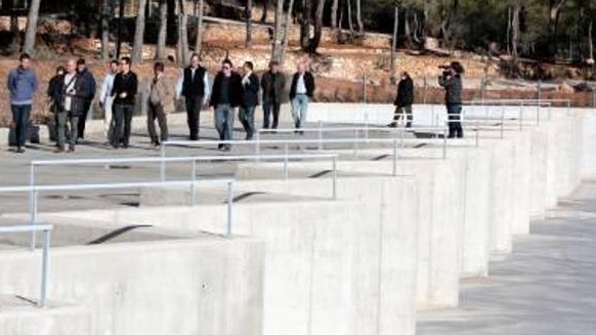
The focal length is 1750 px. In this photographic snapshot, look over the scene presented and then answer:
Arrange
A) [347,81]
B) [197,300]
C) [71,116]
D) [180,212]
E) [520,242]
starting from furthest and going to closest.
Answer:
[347,81]
[520,242]
[71,116]
[180,212]
[197,300]

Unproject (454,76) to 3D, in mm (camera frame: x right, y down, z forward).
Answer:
(3201, -1869, 35964)

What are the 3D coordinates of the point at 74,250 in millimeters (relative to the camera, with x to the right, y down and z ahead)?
(-1415, 525, 11056)

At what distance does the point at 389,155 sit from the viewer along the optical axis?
2431cm

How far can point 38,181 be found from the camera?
22021 mm

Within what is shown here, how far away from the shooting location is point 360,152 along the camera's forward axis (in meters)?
24.0

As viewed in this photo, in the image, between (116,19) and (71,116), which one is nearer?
(71,116)

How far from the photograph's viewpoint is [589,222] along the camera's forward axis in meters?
42.2

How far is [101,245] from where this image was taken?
1155 centimetres

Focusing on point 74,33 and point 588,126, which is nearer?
point 588,126

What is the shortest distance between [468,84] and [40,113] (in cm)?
3907

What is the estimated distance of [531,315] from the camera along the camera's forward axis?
83.9 feet

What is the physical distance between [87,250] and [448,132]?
19270 mm

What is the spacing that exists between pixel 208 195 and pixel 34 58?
4007 centimetres

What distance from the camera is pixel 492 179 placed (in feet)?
99.2

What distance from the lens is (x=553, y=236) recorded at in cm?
3891

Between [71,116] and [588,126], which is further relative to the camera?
[588,126]

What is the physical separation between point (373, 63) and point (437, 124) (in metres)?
47.4

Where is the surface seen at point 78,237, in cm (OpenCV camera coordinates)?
(-160, 51, 1276)

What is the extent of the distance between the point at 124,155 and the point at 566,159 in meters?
23.3

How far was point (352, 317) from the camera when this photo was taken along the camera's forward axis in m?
16.7

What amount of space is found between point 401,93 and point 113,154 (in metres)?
11.3

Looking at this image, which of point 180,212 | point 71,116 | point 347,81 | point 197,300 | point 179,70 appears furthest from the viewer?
point 347,81
